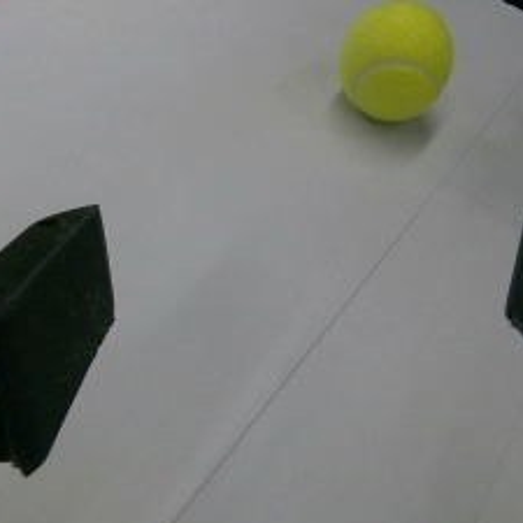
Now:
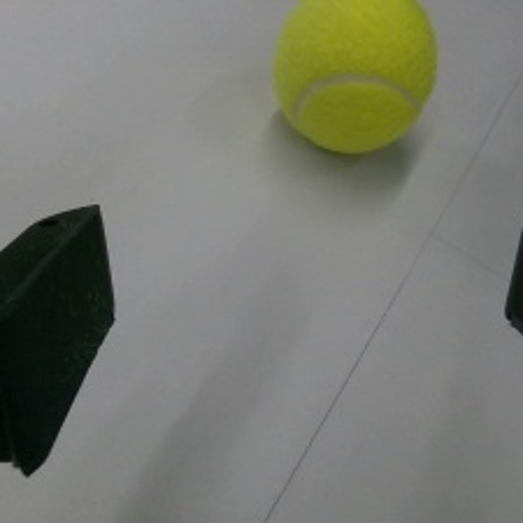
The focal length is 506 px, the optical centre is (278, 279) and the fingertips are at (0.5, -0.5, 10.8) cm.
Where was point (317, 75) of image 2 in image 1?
[372, 60]
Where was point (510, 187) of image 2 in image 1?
[503, 158]
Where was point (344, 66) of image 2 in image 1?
[391, 54]
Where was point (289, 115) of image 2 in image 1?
[348, 91]
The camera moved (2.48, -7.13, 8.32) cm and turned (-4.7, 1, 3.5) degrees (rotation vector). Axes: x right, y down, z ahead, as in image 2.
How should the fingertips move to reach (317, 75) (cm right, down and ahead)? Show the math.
Match in image 1: (372, 60)
Lens distortion: small
Without the rotation = (372, 60) rotated by (4.7, -1, -3.5) degrees = (351, 4)
Shift in y = 4 - 75 = -71 px
Pixels from centre = 4 - 279 = -275 px
Depth = (focal length · move down - pixels from centre · move ahead) / shift = (506 · (-7.13) - (-275) · 8.32) / (-71) = (-3607.78 - (-2288)) / (-71) = -1319.78 / (-71) = 18.6 cm
Right of the camera = (x - centre x) · depth / focal length = (317 - 278) · 18.6 / 506 = 1.4 cm
Down from the camera = (y - centre y) · depth / focal length = (75 - 279) · 18.6 / 506 = -7.5 cm
From the fingertips = (right, down, depth) - fingertips = (1.4, -7.5, 18.6) - (0.5, -0.5, 10.8) = (0.9, -7.0, 7.8) cm
Between the fingers? no
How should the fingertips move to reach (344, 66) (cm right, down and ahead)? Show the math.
Match in image 1: (391, 54)
Lens distortion: small
Without the rotation = (391, 54) rotated by (4.7, -1, -3.5) degrees = (371, -3)
Shift in y = -3 - 66 = -69 px
Pixels from centre = -3 - 279 = -282 px
Depth = (focal length · move down - pixels from centre · move ahead) / shift = (506 · (-7.13) - (-282) · 8.32) / (-69) = (-3607.78 - (-2346.24)) / (-69) = -1261.54 / (-69) = 18.3 cm
Right of the camera = (x - centre x) · depth / focal length = (344 - 278) · 18.3 / 506 = 2.4 cm
Down from the camera = (y - centre y) · depth / focal length = (66 - 279) · 18.3 / 506 = -7.7 cm
From the fingertips = (right, down, depth) - fingertips = (2.4, -7.7, 18.3) - (0.5, -0.5, 10.8) = (1.9, -7.2, 7.5) cm
Between the fingers? no
